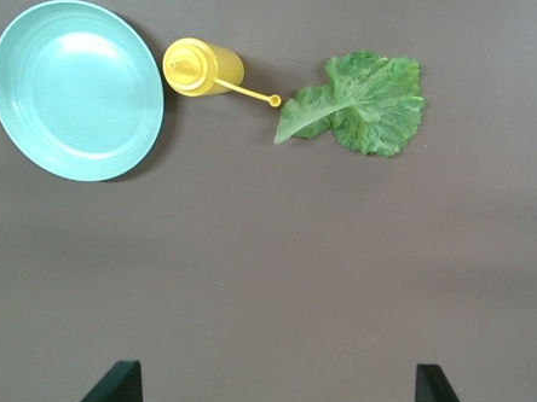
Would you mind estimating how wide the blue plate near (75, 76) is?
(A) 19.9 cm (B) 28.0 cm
(A) 19.9 cm
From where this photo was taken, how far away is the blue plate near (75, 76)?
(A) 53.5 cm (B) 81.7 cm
(A) 53.5 cm
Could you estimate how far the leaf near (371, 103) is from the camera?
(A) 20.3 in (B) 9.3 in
(A) 20.3 in
